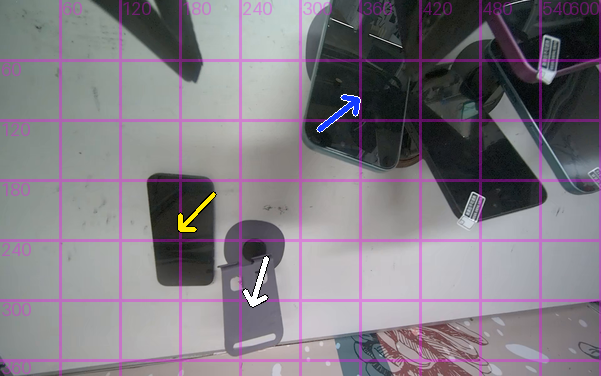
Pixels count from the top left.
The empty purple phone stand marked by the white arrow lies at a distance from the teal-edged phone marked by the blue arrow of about 208 millimetres.
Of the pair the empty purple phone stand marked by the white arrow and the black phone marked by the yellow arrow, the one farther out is the black phone.
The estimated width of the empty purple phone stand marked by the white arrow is 60 millimetres.
